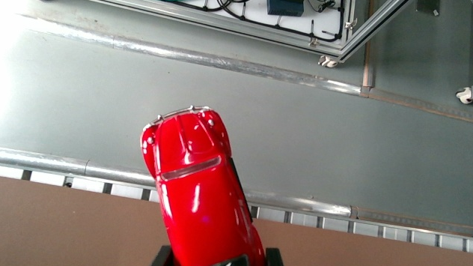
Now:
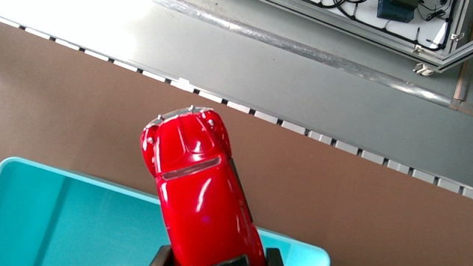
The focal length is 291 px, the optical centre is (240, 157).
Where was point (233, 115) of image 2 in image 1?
out of view
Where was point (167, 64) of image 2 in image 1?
[46, 94]
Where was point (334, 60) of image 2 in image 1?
[234, 64]
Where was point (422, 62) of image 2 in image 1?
[323, 54]
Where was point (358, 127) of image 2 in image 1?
[270, 130]
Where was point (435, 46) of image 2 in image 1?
[332, 37]
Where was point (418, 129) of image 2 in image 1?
[333, 122]
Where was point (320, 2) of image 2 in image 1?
[205, 6]
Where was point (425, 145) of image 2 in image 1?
[342, 138]
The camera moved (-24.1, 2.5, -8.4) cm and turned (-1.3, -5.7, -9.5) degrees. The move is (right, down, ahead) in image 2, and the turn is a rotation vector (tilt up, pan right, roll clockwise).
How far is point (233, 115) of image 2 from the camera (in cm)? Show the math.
Match in image 1: out of view, so can't triangulate
Depth ≈ 38.8 cm
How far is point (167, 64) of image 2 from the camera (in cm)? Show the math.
Match in image 1: (46, 94)
Lens distortion: small
With the camera's turn undone = (46, 94) rotated by (1.3, 5.7, 9.5) degrees = (97, 63)
Disparity in x = 97 - 167 = -70 px
Pixels from centre = 97 - 240 = -143 px
Depth = (focal length · move right - pixels from centre · move ahead) / disparity = (291 · (-24.1) - (-143) · (-8.4)) / (-70) = (-7013.1 - 1201.2) / (-70) = -8214.3 / (-70) = 117.3 cm
